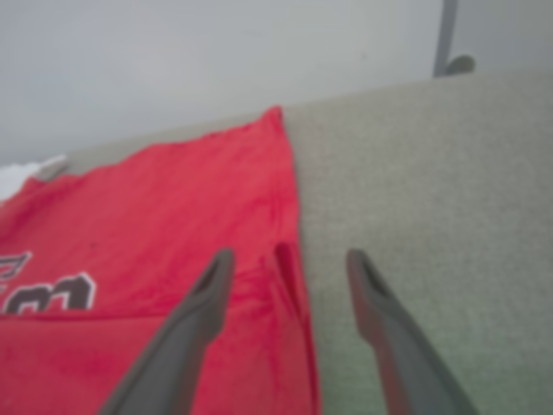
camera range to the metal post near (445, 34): 39 cm
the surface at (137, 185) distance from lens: 26 cm
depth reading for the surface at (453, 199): 18 cm
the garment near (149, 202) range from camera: 24 cm
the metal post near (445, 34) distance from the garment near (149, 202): 46 cm
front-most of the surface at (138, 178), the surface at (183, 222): the surface at (183, 222)
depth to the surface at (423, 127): 23 cm
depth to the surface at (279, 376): 14 cm
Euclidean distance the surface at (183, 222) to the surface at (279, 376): 13 cm
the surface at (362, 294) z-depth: 9 cm
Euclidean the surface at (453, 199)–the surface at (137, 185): 25 cm
